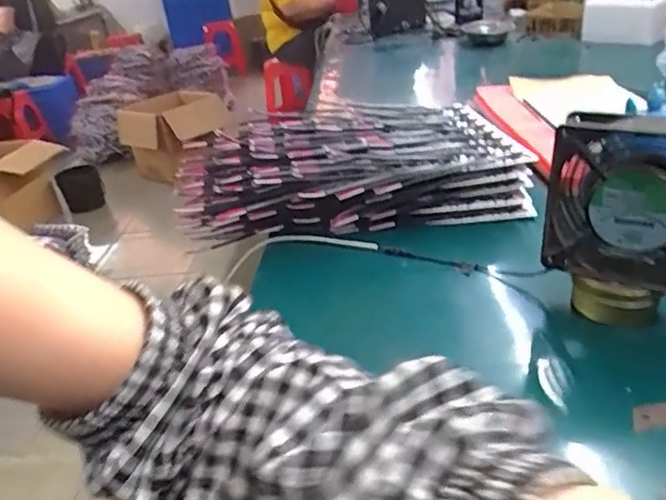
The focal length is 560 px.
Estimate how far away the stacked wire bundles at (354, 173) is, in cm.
66.0
